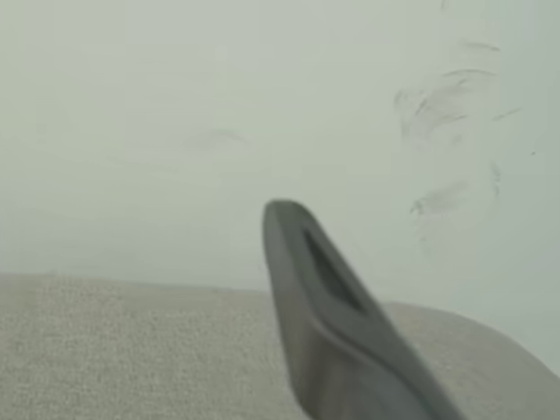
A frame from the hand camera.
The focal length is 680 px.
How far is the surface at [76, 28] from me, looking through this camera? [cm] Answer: Around 52.7 cm.
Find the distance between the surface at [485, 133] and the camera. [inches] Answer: Roughly 25.7 in.
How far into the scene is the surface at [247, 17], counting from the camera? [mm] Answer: Looks like 559 mm.
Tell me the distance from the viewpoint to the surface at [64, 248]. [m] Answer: 0.600 m from the camera.
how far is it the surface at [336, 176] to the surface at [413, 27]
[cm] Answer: Just about 14.2 cm.
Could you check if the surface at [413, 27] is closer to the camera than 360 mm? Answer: No
